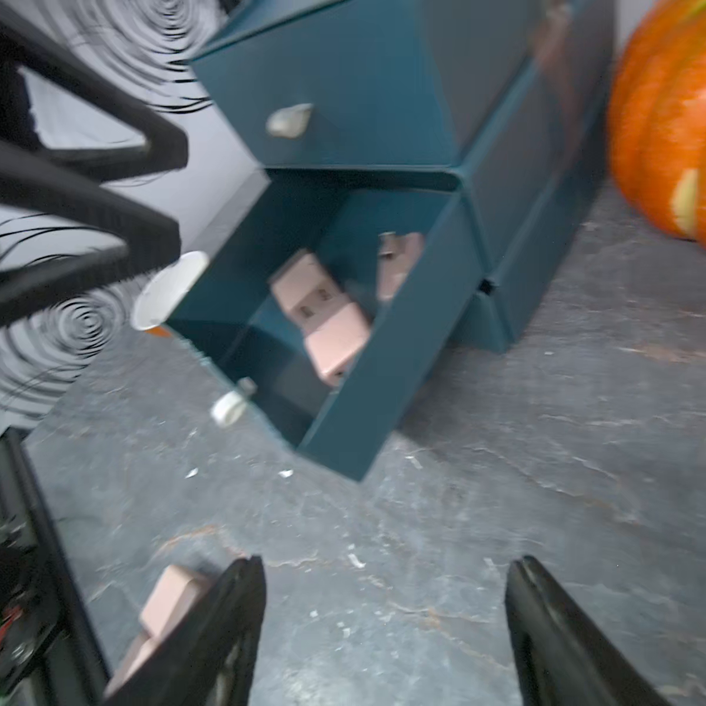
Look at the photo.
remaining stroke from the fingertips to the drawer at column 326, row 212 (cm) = 30.9
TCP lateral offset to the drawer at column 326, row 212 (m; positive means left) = 0.055
